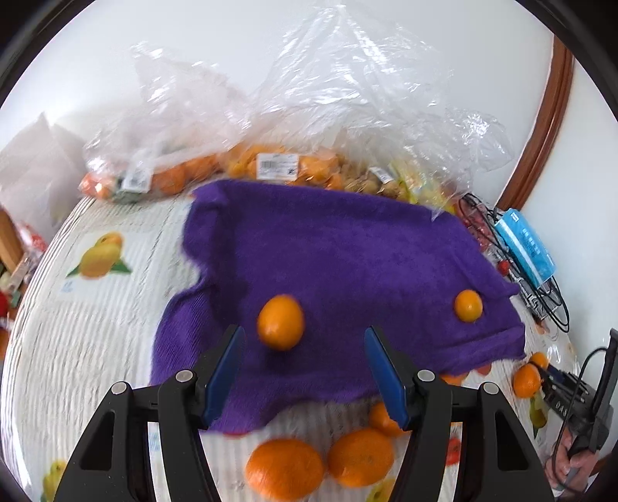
Is the purple towel at (348, 251) in front of pixel (299, 108), as seen from the camera? Write 1 for yes and 0 for no.
=> 0
Find the distance between pixel (481, 221) and the camera. Give it in mm.
=> approximately 330 millimetres
What is the range offset of pixel (406, 192) behind pixel (329, 382)? Give it in mm.
=> approximately 199 millimetres
